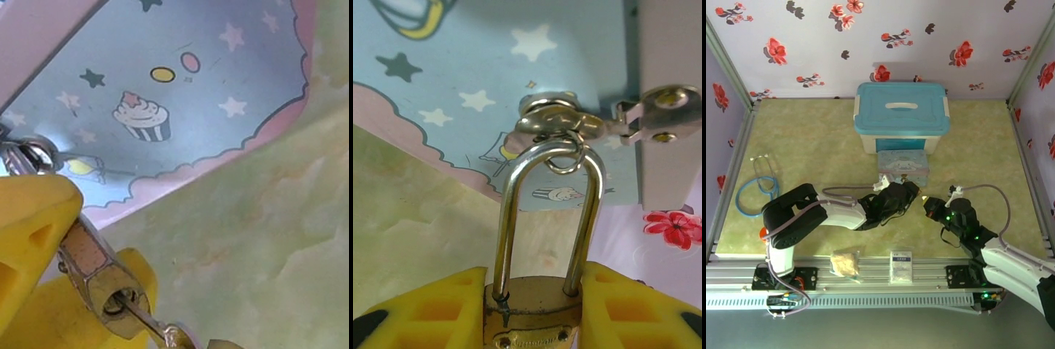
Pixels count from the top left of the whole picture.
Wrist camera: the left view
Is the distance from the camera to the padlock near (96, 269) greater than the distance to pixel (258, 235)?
No.

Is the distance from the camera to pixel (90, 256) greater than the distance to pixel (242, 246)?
No.

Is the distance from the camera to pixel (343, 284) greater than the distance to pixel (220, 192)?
No.

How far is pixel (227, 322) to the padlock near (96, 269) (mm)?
About 90 mm.

